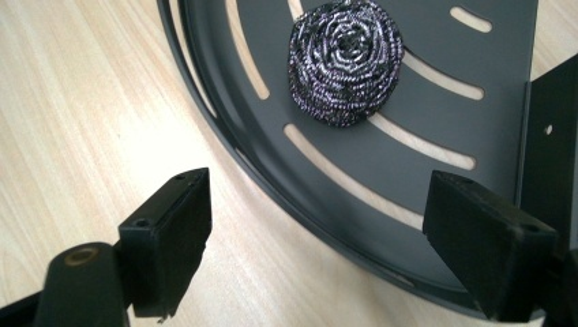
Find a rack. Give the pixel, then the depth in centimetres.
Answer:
(435, 115), 17 cm
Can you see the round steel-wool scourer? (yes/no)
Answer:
yes
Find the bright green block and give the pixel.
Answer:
no bright green block in this image
